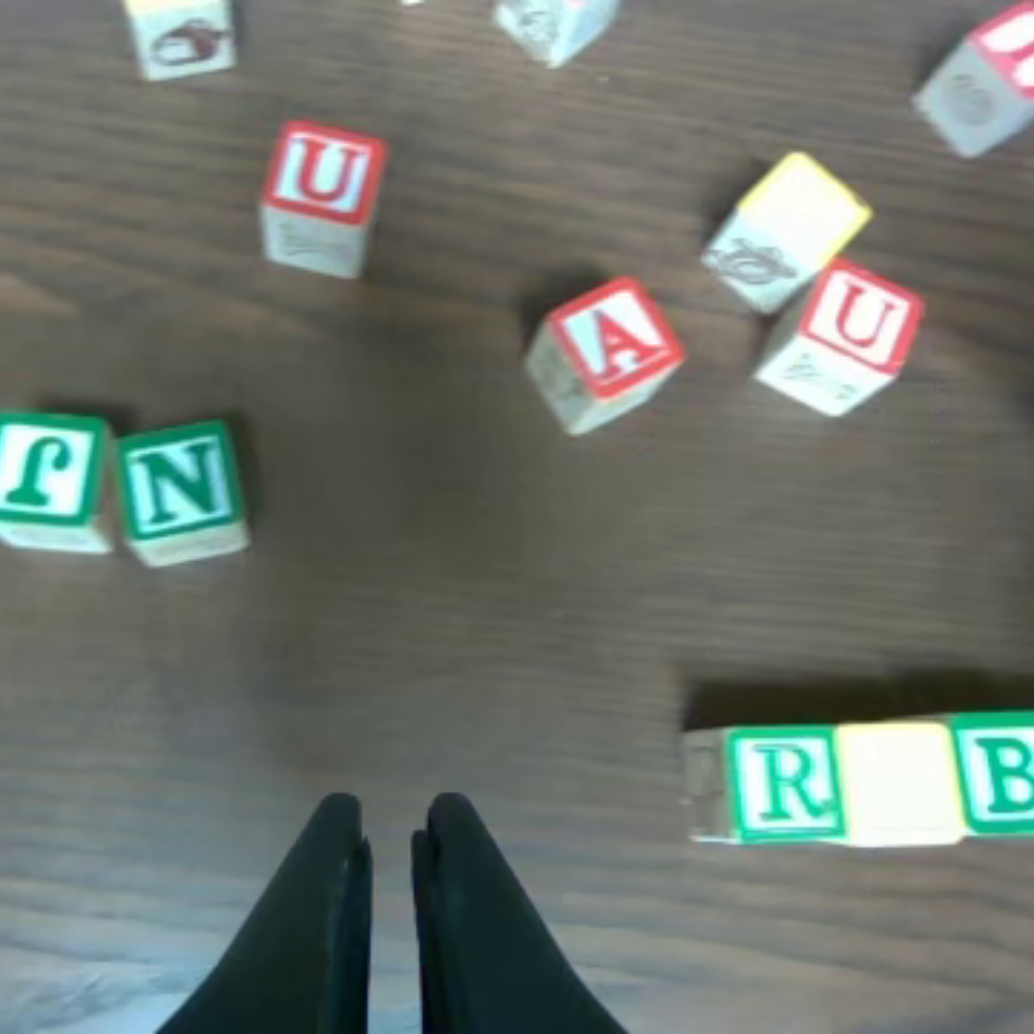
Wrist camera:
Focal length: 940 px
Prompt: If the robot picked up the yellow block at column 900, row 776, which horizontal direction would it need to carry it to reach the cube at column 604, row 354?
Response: left

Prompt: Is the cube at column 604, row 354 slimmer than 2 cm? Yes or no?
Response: no

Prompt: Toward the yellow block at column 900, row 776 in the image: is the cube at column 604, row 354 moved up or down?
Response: down

